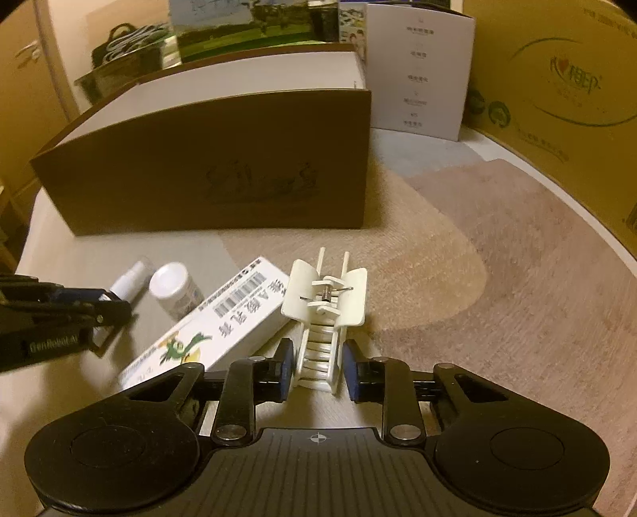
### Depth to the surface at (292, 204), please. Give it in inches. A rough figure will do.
Roughly 9 in.

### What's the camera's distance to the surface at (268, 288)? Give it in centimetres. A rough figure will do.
Roughly 18 cm.

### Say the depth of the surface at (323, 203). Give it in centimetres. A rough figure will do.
Roughly 23 cm.

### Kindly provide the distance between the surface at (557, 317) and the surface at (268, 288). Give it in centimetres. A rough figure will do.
Roughly 22 cm.

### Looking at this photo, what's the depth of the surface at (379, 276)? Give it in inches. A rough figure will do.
Roughly 8 in.

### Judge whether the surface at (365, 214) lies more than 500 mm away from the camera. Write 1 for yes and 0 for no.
0

